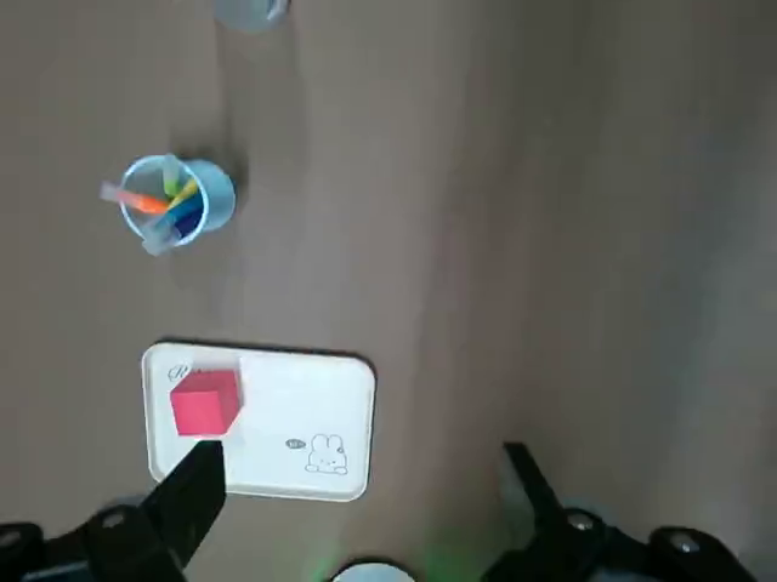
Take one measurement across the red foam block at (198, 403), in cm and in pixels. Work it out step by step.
Actual size ≈ 8.4 cm
Opposite edges: (170, 403), (239, 403)
Apparent size = 239 - 170 = 69 px
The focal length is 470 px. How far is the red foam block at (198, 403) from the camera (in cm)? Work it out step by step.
Depth = focal length · actual size / apparent size = 470 · 8.4 / 69 = 57.2 cm
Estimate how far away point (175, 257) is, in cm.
58.7
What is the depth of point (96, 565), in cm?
7.8
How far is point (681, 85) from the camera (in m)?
0.53
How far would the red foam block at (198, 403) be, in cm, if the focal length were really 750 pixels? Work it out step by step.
Depth = focal length · actual size / apparent size = 750 · 8.4 / 69 = 91.3 cm
